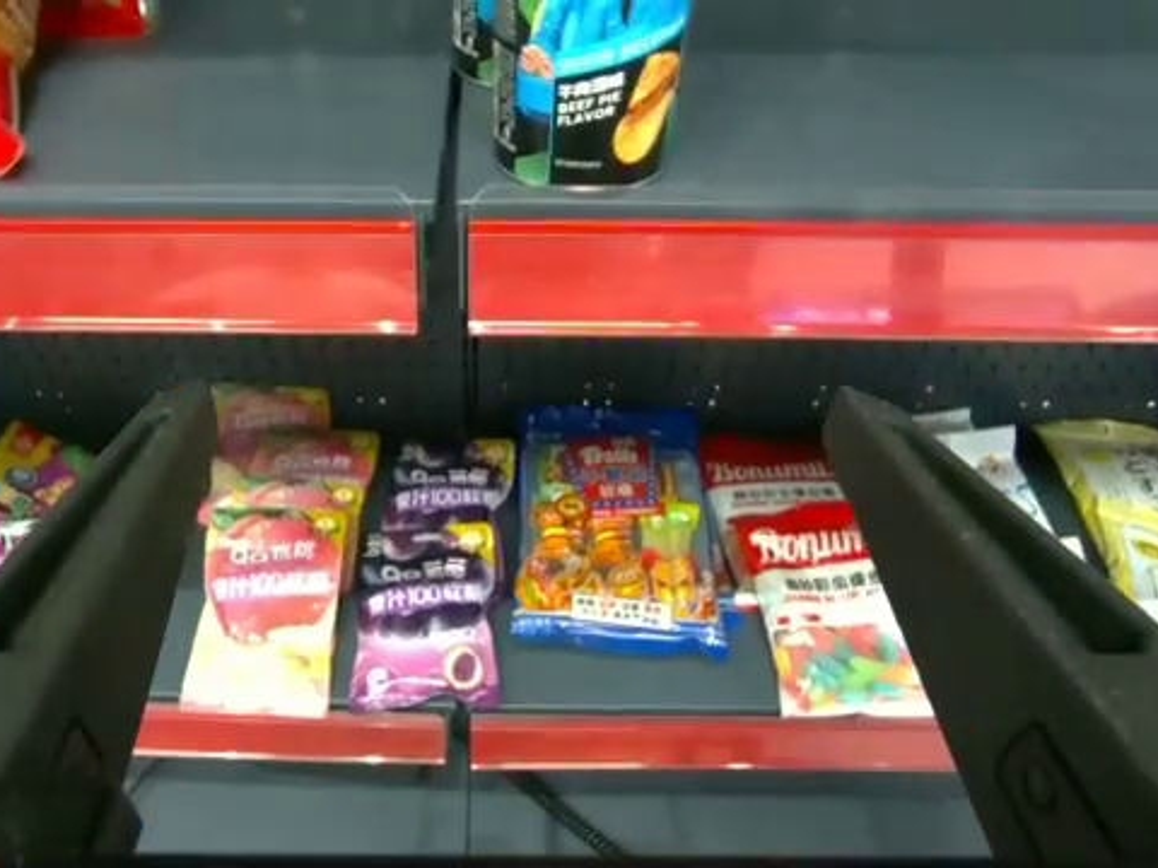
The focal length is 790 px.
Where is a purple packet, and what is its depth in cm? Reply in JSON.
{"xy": [428, 589], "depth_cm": 62.5}
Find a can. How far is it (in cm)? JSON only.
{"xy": [589, 51], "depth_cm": 24.8}
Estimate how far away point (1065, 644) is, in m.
0.078
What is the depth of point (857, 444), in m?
0.118
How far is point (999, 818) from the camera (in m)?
0.085
